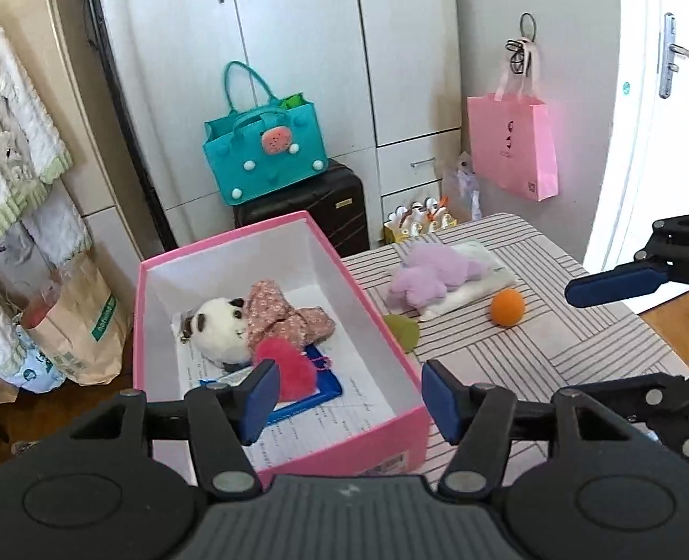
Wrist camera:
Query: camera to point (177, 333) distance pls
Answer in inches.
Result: 17.7 inches.
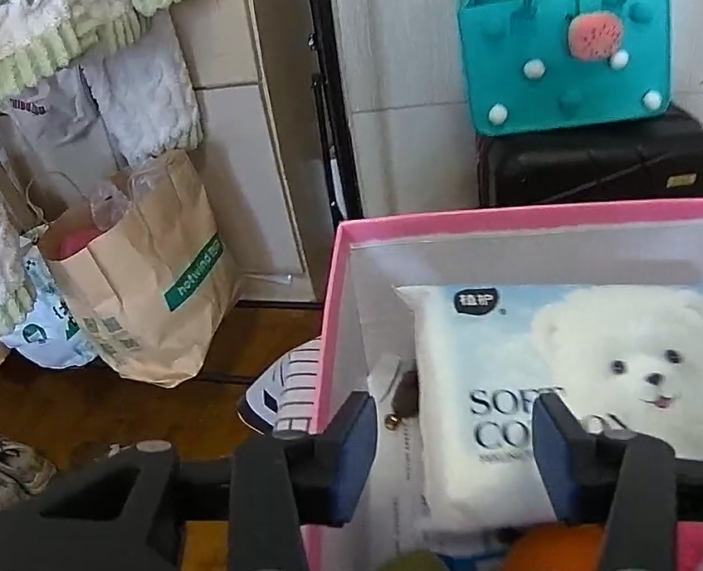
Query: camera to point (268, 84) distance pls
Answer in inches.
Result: 43.4 inches.
